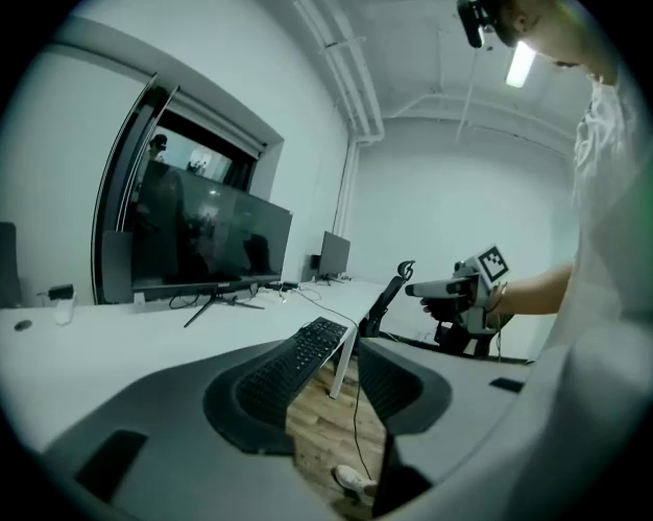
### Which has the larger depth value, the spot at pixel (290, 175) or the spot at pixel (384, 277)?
the spot at pixel (384, 277)

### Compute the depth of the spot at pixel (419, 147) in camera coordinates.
~1.78 metres

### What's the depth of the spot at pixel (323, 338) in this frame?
~0.49 metres

